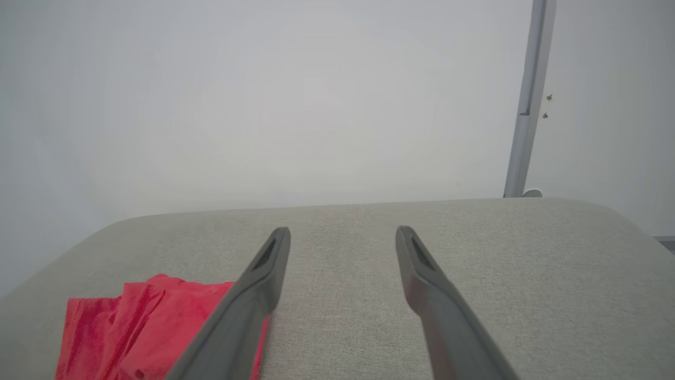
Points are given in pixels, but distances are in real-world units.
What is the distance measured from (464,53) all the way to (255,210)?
0.513m

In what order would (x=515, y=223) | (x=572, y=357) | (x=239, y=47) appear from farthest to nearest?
(x=239, y=47) > (x=515, y=223) > (x=572, y=357)

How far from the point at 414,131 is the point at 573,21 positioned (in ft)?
1.124

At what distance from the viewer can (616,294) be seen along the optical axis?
25.2 cm

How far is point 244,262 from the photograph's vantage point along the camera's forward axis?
0.383m

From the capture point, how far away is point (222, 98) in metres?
0.605

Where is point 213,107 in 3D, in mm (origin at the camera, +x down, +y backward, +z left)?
(-196, -619, 292)

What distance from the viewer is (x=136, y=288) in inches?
10.72

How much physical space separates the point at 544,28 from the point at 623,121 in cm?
29.1

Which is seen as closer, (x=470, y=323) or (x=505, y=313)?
(x=470, y=323)

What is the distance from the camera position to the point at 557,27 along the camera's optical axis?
461 mm

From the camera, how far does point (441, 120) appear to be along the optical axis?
0.556 m

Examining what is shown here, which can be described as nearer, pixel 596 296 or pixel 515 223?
pixel 596 296

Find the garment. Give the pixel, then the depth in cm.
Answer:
[147,327], 22.8 cm

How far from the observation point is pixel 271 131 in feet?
2.062

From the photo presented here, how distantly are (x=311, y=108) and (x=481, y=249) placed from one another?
437 mm

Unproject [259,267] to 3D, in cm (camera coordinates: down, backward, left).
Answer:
(2.5, -8.4, 2.5)

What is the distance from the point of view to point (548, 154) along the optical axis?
59.3 cm
